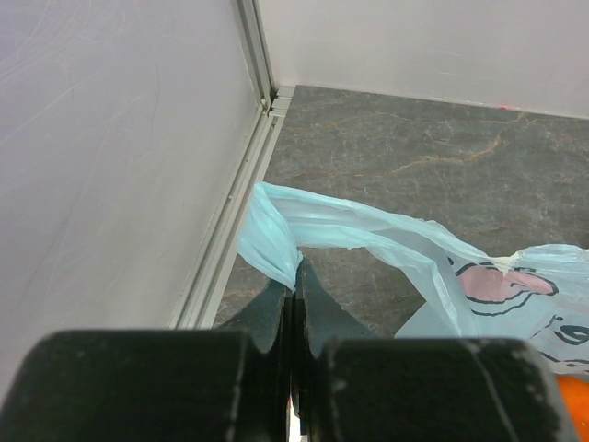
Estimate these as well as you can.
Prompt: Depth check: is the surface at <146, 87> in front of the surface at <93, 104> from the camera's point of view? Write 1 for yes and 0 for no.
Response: 0

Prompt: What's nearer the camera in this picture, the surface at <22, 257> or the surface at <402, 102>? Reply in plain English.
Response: It looks like the surface at <22, 257> is nearer.

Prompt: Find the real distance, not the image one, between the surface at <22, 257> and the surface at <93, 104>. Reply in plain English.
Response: It's about 14.1 cm.

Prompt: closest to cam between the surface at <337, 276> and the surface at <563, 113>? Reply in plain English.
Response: I'd say the surface at <337, 276>.

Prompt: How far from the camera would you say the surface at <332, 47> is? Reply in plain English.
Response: It's 56.7 cm away.

